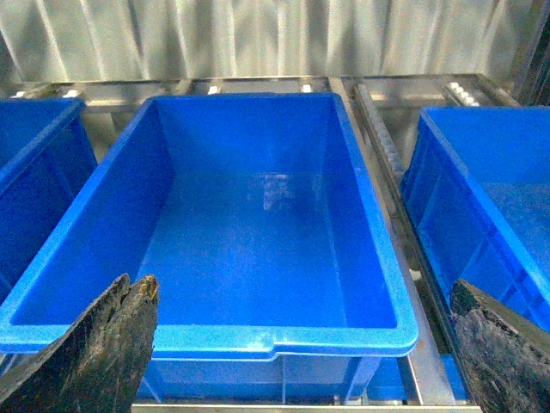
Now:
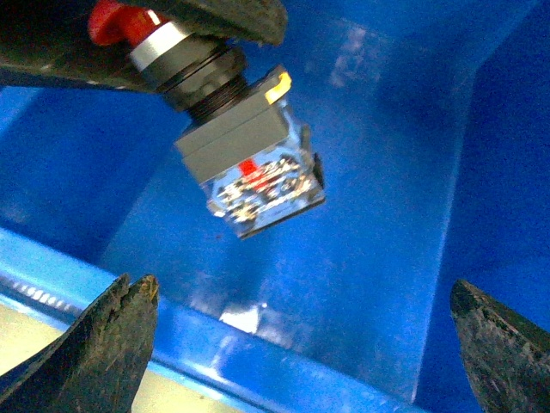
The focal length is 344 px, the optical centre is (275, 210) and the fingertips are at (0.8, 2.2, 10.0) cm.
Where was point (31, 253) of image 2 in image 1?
[50, 331]
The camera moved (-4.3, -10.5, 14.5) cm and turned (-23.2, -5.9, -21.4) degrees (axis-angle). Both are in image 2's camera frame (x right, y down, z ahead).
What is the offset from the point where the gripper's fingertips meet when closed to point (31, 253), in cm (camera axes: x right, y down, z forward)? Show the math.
In image 1: (50, 331)
Lens distortion: small
Corrected for the turn = (50, 331) rotated by (23.2, 5.9, 21.4) degrees = (98, 110)
Disparity in y = 110 - 253 = -143 px
Pixels from centre = 110 - 210 = -100 px
Depth = (focal length · move down - pixels from centre · move ahead) / disparity = (344 · (-10.5) - (-100) · 14.5) / (-143) = (-3612 - (-1450)) / (-143) = -2162 / (-143) = 15.1 cm
Right of the camera ≈ -10.9 cm
Down from the camera ≈ 1.9 cm
From the fingertips = (right, down, depth) - fingertips = (-10.9, 1.9, 15.1) - (0.8, 2.2, 10.0) = (-11.7, -0.3, 5.1) cm
Between the fingers? no
